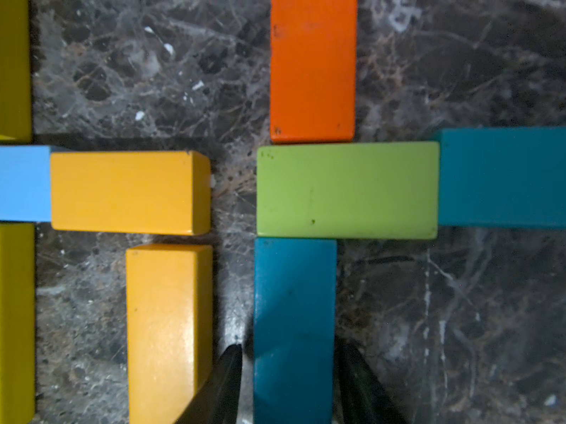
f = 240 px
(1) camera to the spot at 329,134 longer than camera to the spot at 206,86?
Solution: no
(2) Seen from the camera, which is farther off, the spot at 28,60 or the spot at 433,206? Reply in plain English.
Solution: Probably the spot at 28,60.
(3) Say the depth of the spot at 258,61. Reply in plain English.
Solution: Estimated at 99 mm.
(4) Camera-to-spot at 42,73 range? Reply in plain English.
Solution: That's 114 mm.
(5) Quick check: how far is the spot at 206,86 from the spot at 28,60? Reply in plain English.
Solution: The distance is about 85 mm.
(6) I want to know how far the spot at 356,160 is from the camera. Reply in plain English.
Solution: About 80 mm.
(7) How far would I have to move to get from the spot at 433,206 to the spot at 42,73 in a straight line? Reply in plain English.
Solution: It's about 174 mm.
